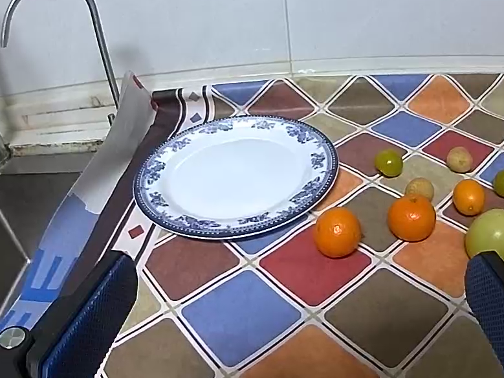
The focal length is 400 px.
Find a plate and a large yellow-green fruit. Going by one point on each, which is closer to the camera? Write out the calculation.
Plate: at (239, 175), depth ≈ 41.9 cm
Large yellow-green fruit: at (497, 231), depth ≈ 27.4 cm
Depths: 27.4 < 41.9
Answer: large yellow-green fruit
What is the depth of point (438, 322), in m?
0.252
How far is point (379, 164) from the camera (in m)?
0.397
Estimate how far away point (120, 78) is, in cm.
54.4
